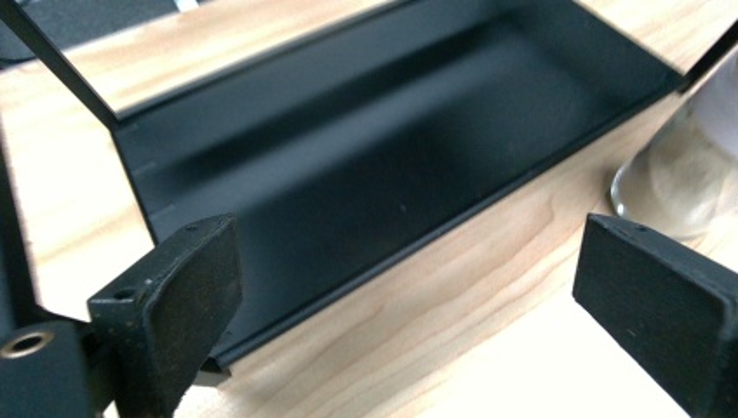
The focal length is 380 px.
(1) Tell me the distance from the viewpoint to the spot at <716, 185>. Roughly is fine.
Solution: 18 cm
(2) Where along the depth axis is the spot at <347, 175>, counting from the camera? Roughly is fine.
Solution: 25 cm
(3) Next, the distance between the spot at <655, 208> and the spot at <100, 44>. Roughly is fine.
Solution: 43 cm
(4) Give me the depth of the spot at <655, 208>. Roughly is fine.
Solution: 21 cm
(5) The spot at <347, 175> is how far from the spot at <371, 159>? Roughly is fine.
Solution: 2 cm
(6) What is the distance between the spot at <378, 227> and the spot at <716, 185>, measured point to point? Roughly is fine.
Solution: 17 cm
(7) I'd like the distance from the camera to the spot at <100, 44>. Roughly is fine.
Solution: 32 cm
